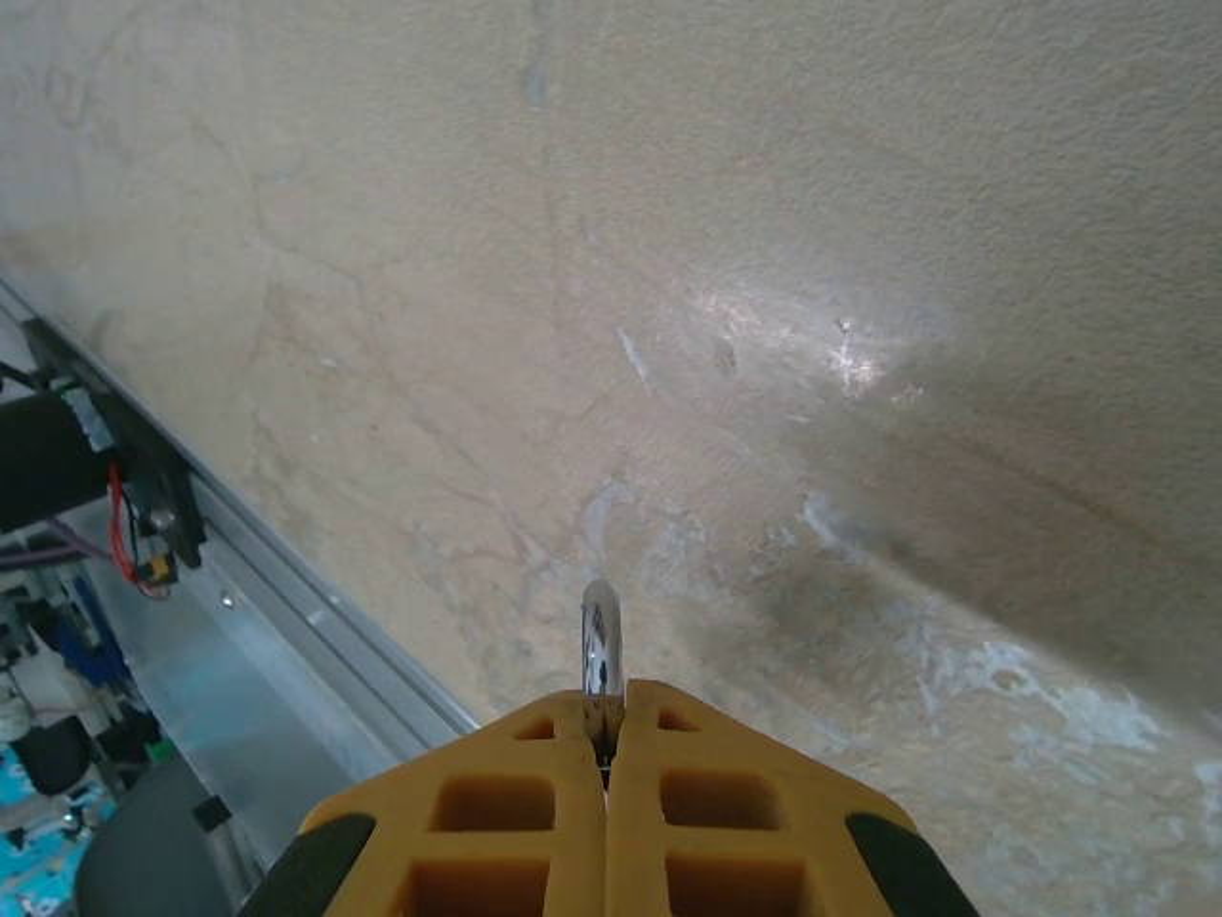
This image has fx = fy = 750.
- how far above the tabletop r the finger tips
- The tips are 4.0 cm up.
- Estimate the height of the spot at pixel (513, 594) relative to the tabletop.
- Its height is 0.0 cm.
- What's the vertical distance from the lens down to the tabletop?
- The camera is at 8.8 cm.
